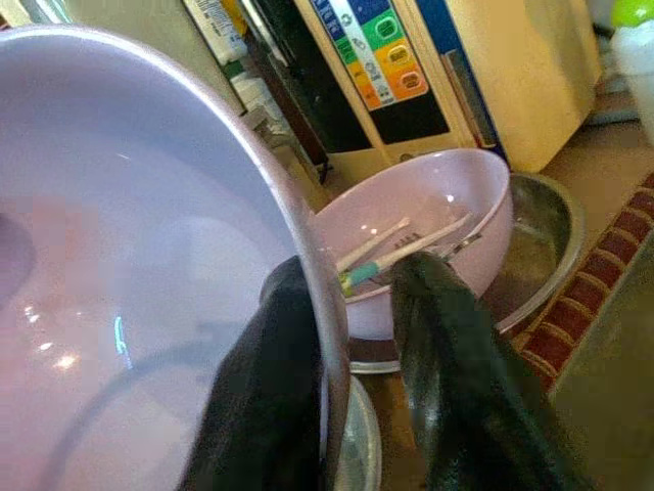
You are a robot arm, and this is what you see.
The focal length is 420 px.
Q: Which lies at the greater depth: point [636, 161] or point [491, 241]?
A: point [636, 161]
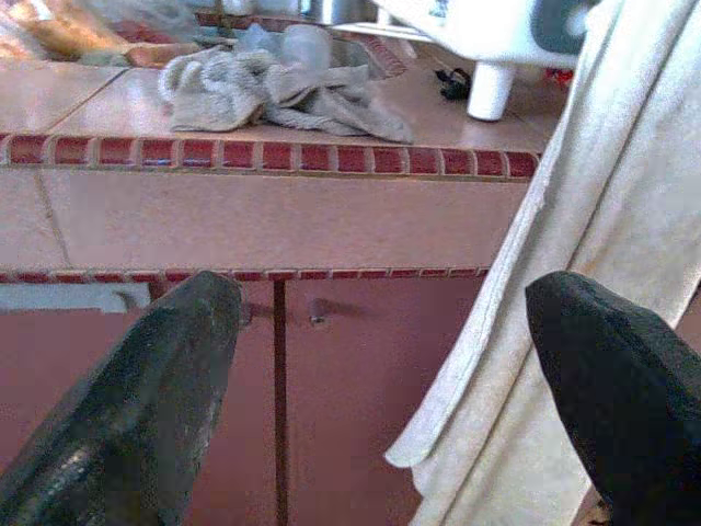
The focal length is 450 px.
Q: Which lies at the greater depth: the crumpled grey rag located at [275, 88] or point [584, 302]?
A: crumpled grey rag located at [275, 88]
